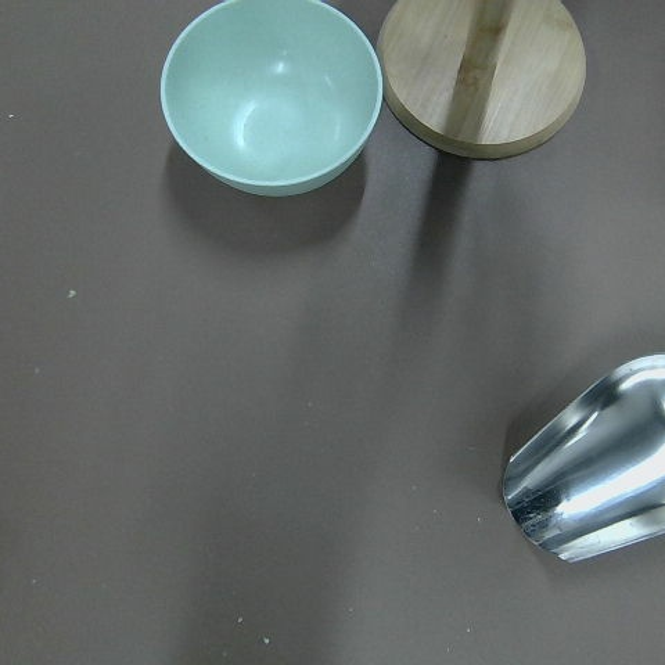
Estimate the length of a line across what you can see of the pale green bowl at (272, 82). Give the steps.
True span ~ 13.2 cm
Edges: (161, 97), (380, 97)
Apparent span = 380 - 161 = 219 px
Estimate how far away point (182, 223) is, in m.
0.427
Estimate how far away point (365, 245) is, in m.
0.429
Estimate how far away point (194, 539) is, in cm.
38.2
